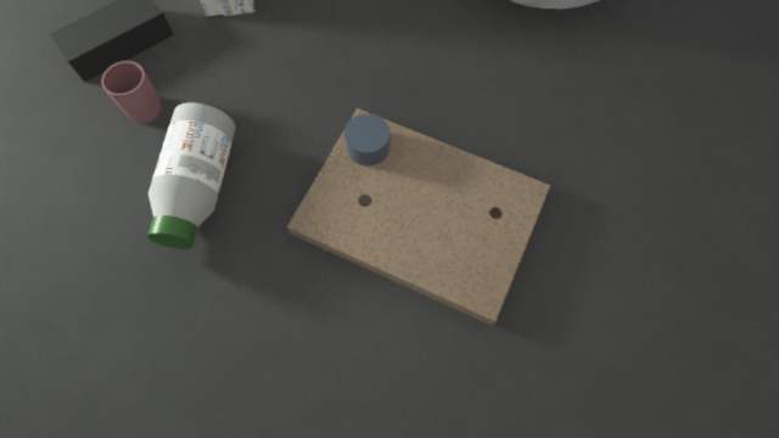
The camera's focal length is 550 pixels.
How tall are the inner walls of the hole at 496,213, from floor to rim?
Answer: Roughly 0.010 meters
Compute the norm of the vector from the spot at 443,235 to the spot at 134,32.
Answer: Roughly 0.306 meters
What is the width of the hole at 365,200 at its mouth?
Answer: Roughly 0.010 meters
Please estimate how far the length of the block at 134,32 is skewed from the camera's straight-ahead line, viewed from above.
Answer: Roughly 54 deg
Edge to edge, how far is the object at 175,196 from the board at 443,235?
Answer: Roughly 0.054 meters
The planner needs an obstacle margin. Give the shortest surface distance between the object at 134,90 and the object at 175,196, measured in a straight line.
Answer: Roughly 0.029 meters
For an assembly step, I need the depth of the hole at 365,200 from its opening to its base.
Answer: Roughly 0.007 meters
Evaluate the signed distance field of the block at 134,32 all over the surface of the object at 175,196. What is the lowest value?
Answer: Roughly 0.096 meters
